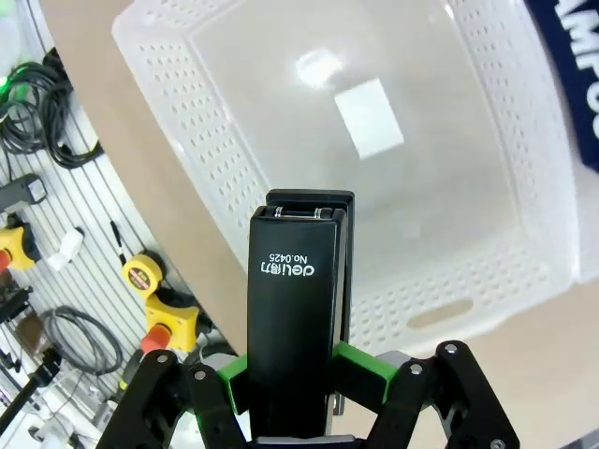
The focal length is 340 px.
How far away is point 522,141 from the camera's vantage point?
0.19m

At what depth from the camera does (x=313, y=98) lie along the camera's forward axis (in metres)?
0.23

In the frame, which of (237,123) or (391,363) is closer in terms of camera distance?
(391,363)

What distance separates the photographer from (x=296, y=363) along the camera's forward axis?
10.1cm

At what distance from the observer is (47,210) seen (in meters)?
0.48

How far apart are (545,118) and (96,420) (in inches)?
39.75

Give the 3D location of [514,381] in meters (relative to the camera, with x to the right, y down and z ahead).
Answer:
(0.262, 0.183, 0.329)

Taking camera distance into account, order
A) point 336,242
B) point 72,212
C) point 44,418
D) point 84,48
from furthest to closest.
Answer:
1. point 44,418
2. point 72,212
3. point 84,48
4. point 336,242

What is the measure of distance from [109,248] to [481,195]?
526 mm

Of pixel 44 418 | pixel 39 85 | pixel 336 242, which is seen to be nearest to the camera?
pixel 336 242

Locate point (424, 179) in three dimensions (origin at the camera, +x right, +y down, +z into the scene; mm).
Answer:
(95, -41, 247)

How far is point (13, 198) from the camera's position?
1.433 ft

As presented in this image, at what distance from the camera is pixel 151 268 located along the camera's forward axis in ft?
1.49

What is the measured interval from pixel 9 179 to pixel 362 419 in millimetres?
688

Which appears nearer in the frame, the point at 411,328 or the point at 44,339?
the point at 411,328

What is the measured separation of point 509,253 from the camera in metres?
0.24

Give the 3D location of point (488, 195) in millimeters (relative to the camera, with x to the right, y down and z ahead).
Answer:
(151, -29, 243)

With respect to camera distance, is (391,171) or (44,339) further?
(44,339)

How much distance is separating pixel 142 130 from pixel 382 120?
19.9 cm

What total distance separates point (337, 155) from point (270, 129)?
0.180 ft

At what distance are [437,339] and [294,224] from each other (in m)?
0.18

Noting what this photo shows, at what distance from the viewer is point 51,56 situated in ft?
1.12

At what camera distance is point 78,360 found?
0.65 metres
